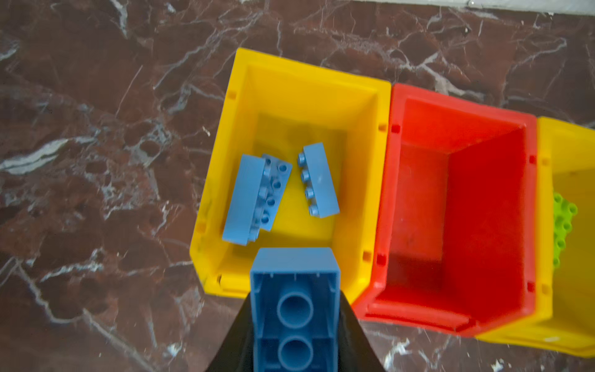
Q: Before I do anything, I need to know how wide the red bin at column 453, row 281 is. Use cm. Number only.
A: 12.0
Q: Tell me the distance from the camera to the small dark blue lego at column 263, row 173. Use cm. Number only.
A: 16.6
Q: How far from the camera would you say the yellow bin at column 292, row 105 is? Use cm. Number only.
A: 20.0
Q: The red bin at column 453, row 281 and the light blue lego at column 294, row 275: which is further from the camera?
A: red bin
